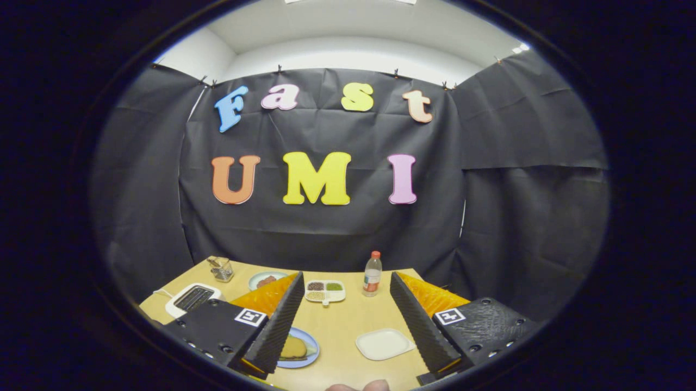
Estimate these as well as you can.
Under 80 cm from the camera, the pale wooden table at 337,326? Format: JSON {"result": true}
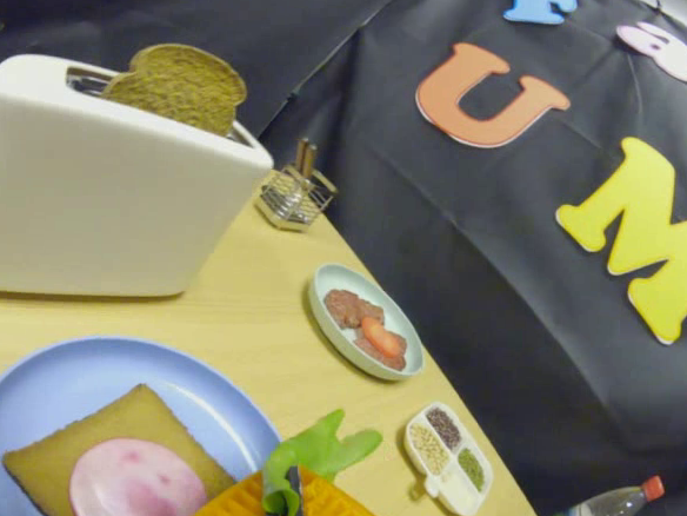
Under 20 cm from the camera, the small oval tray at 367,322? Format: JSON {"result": false}
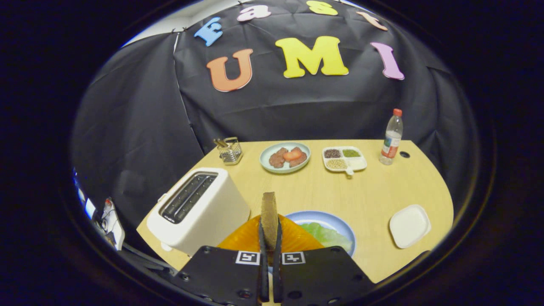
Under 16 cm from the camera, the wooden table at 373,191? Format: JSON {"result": false}
